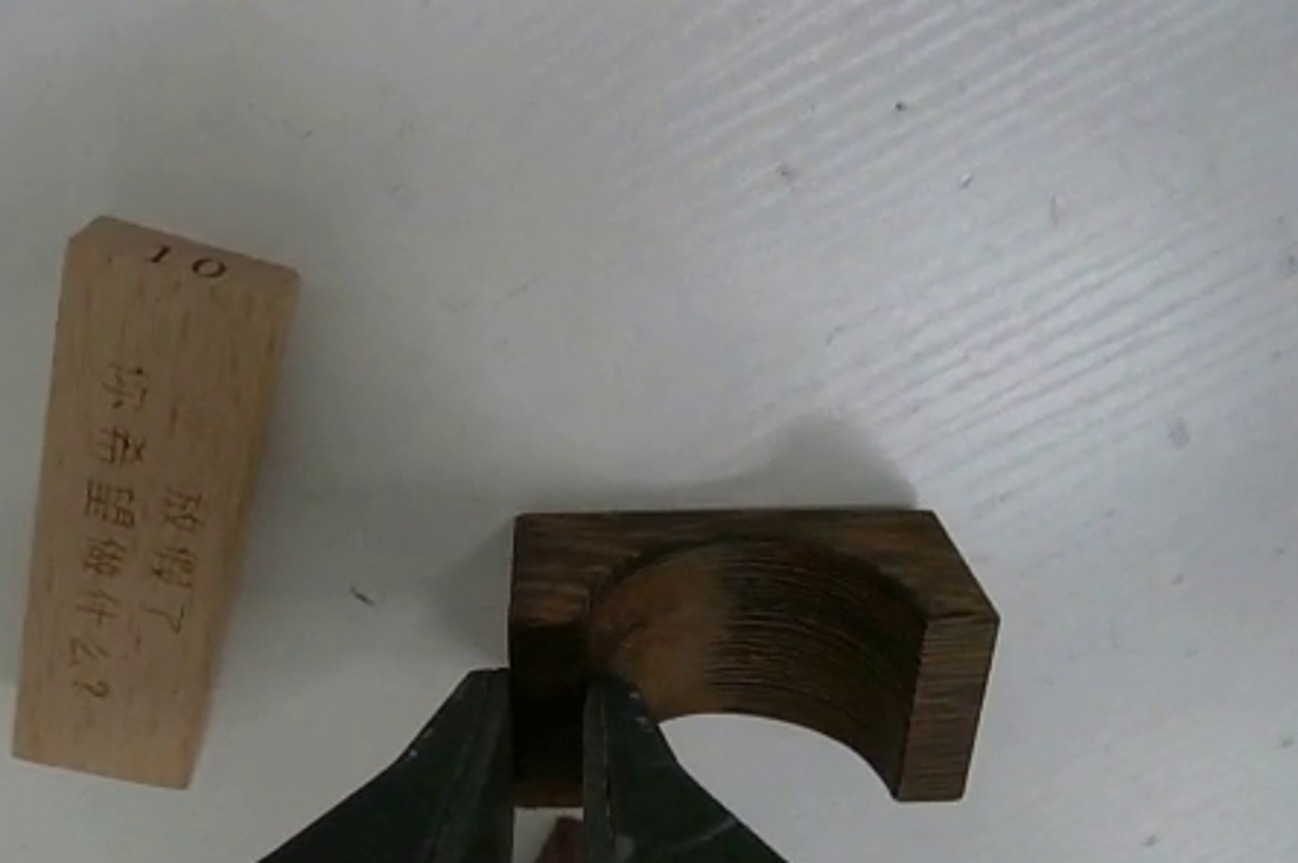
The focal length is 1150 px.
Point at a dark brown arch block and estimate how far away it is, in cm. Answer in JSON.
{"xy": [774, 651], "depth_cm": 16.0}
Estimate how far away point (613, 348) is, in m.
0.15
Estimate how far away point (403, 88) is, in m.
0.13
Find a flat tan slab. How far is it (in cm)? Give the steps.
Pixel: (153, 540)
Endpoints: (38, 484), (247, 525)
Apparent size = sqrt((247 - 38)^2 + (525 - 484)^2) = 213 px
True size: about 2.5 cm
Distance = focal length * true size / apparent size = 1150 * 2.5 / 213 = 13.5 cm
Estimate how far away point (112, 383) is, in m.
0.13
